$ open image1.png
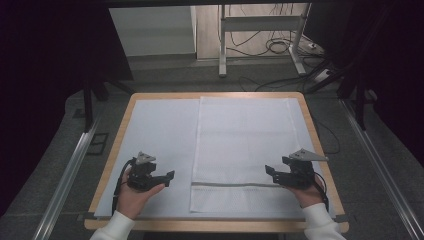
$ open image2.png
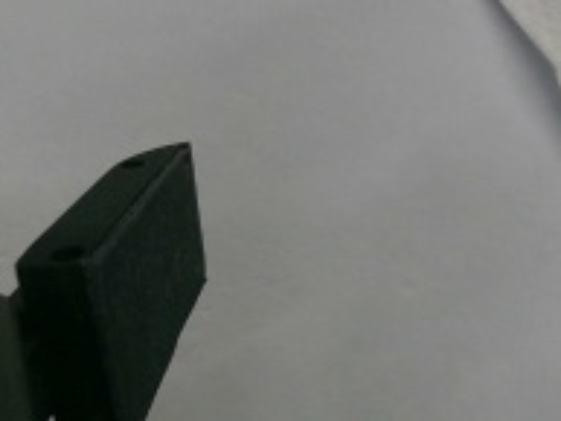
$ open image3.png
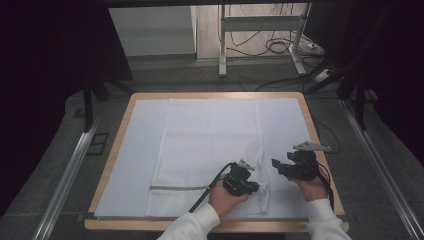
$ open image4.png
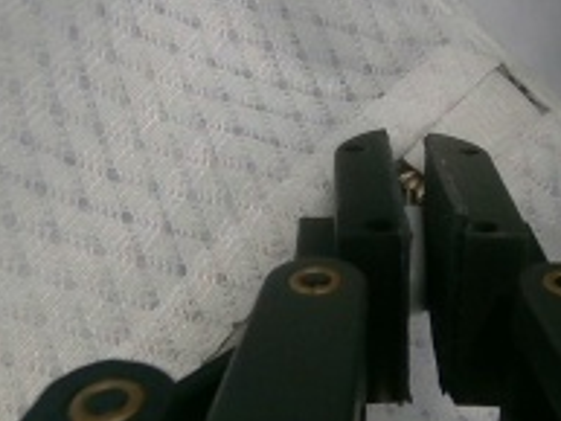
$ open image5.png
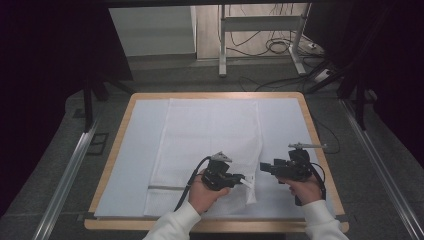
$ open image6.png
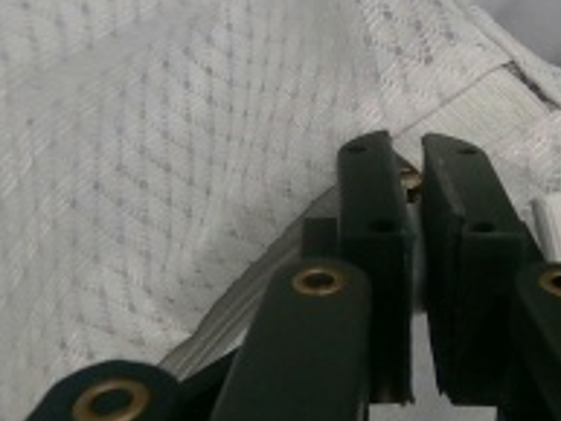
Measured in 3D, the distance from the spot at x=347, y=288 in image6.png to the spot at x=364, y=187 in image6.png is 2.4 cm.
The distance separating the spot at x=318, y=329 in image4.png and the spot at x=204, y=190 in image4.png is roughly 5.5 cm.
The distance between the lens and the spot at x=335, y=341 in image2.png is 15.7 cm.
